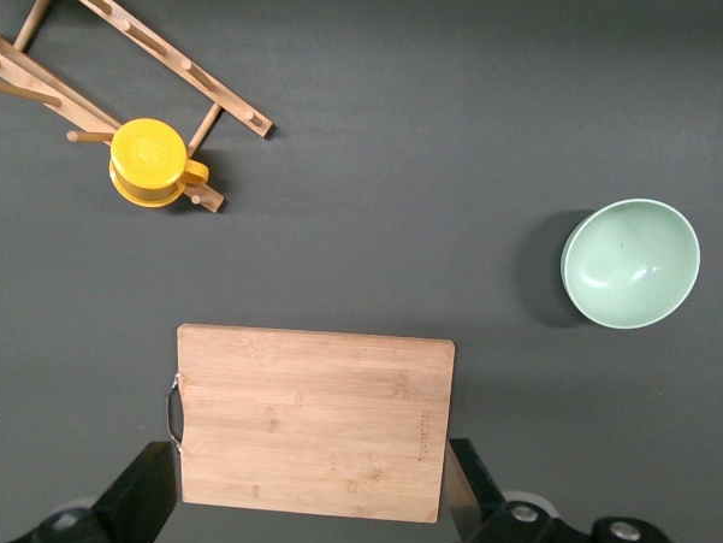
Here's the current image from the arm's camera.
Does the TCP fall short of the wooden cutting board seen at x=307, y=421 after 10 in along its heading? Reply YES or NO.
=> YES
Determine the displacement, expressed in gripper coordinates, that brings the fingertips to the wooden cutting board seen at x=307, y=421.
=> 3.2 cm left / 13.0 cm down / 39.7 cm forward
